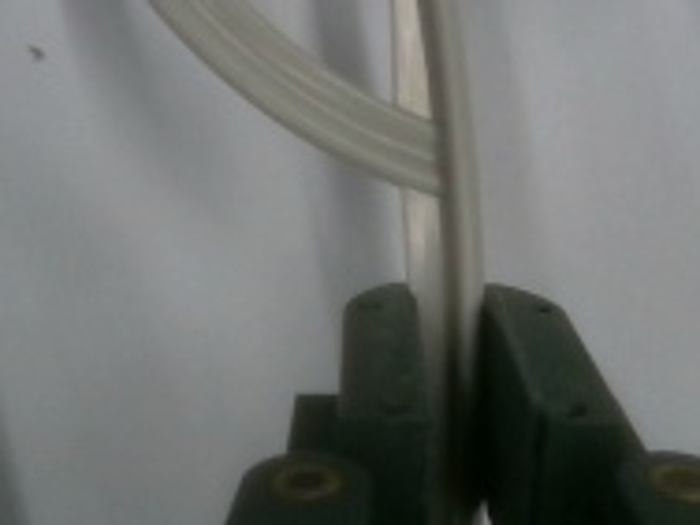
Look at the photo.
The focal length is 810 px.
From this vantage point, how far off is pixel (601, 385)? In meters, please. 0.077
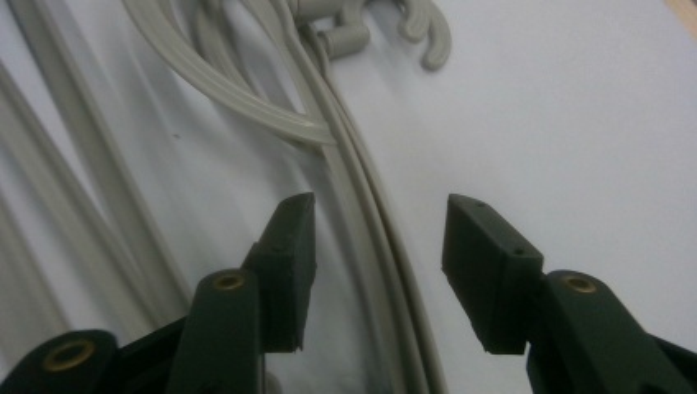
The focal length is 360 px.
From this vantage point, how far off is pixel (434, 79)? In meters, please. 0.192
